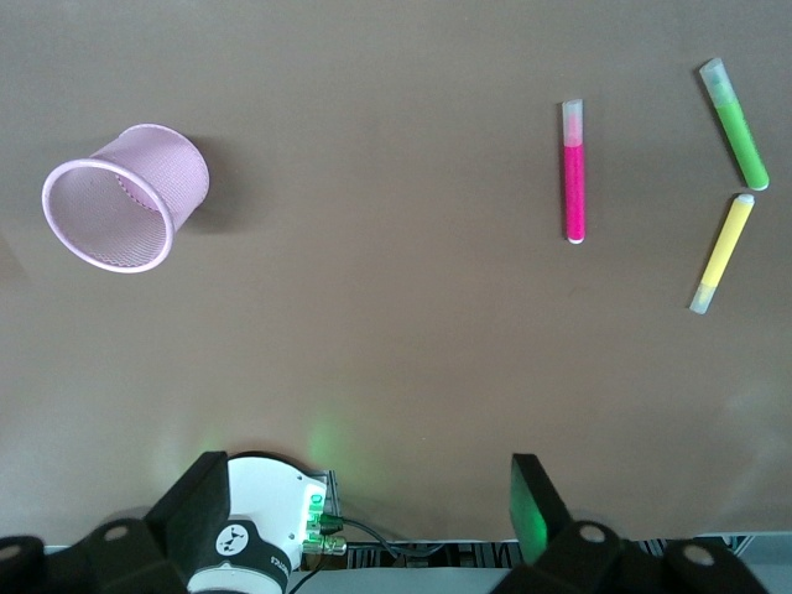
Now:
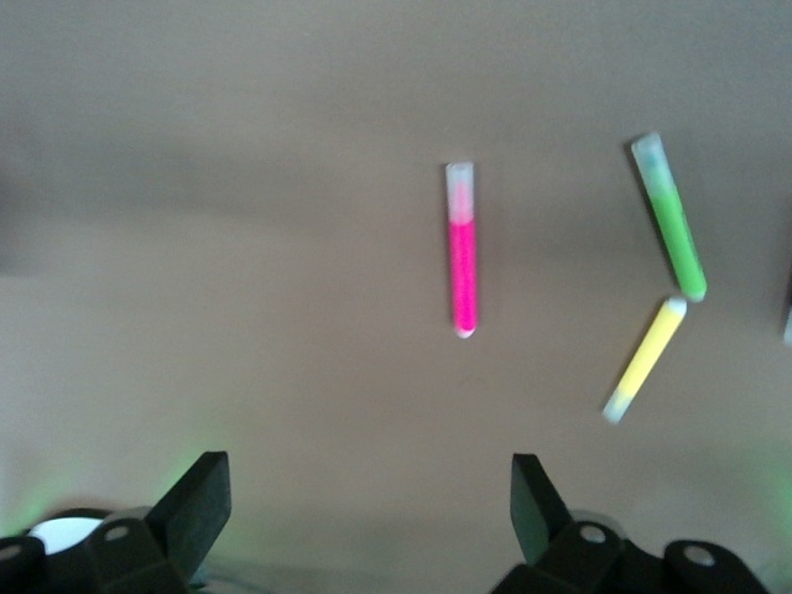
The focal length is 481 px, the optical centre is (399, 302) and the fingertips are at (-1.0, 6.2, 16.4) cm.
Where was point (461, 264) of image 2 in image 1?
[573, 182]
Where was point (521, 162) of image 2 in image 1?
[617, 94]
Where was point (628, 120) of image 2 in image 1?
[695, 51]
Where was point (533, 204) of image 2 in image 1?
[627, 126]
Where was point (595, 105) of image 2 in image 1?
[670, 43]
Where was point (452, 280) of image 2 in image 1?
[566, 197]
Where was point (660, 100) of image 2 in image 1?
[719, 33]
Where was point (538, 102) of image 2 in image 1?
[628, 46]
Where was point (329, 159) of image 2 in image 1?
[475, 106]
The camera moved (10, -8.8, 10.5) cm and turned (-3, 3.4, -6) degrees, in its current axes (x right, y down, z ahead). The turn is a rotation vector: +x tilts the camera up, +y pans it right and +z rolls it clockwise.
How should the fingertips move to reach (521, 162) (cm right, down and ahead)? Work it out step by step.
Same point in image 1: (617, 94)
Lens distortion: small
Without the rotation = (617, 94) rotated by (3, -3.4, 6) degrees = (610, 92)
Shift in x = 610 - 521 = 89 px
Pixels from centre = 610 - 399 = 211 px
Depth = (focal length × move right - pixels from centre × move ahead) / shift = (481 × 10 - 211 × 10.5) / 89 = (4810 - 2215.5) / 89 = 2594.5 / 89 = 29.2 cm
Right of the camera = (x - centre x) × depth / focal length = (521 - 399) × 29.2 / 481 = 7.4 cm
Down from the camera = (y - centre y) × depth / focal length = (162 - 302) × 29.2 / 481 = -8.5 cm
Offset = (right, down, depth) - fingertips = (7.4, -8.5, 29.2) - (-1.0, 6.2, 16.4) = (8.4, -14.7, 12.8) cm
Between the fingers? no
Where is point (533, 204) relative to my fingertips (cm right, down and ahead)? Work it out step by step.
Same point in image 1: (627, 126)
Lens distortion: small
Without the rotation = (627, 126) rotated by (3, -3.4, 6) degrees = (615, 126)
Shift in x = 615 - 533 = 82 px
Pixels from centre = 615 - 399 = 216 px
Depth = (focal length × move right - pixels from centre × move ahead) / shift = (481 × 10 - 216 × 10.5) / 82 = (4810 - 2268) / 82 = 2542 / 82 = 31.0 cm
Right of the camera = (x - centre x) × depth / focal length = (533 - 399) × 31.0 / 481 = 8.6 cm
Down from the camera = (y - centre y) × depth / focal length = (204 - 302) × 31.0 / 481 = -6.3 cm
Offset = (right, down, depth) - fingertips = (8.6, -6.3, 31.0) - (-1.0, 6.2, 16.4) = (9.6, -12.5, 14.6) cm
Between the fingers? no
